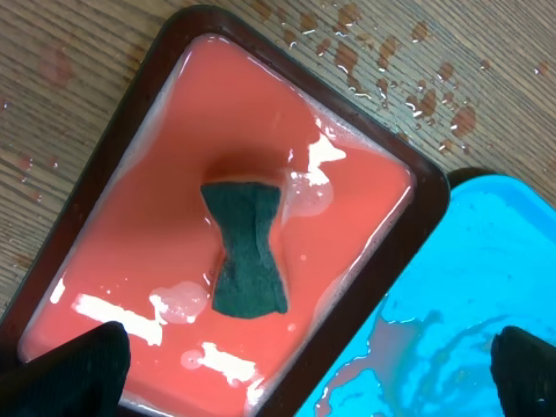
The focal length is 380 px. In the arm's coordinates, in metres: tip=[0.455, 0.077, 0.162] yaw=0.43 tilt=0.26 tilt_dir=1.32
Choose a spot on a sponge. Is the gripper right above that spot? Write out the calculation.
Sponge: pixel (242, 203)
Going straight down, the gripper lands at: (272, 208)
Offset right in the image ≈ -0.017 m
Offset up in the image ≈ 0.004 m
Image right, in the arm's axes = (cos(yaw), sin(yaw)) = (cos(0.43), sin(0.43)) = (0.909, 0.417)
Image up, in the arm's axes = (-sin(yaw), cos(yaw)) = (-0.417, 0.909)
Move = offset right × image right + offset up × image up = -0.017 × (0.909, 0.417) + 0.004 × (-0.417, 0.909) = (-0.017, -0.003) m
Goal = tip + move = (0.455, 0.077) + (-0.017, -0.003) = (0.438, 0.074) m
Distance to move = √((-0.017)² + (-0.003)²) = 0.017 m
Lined up (within 0.02 m)? 0.017 < 0.02, so yes
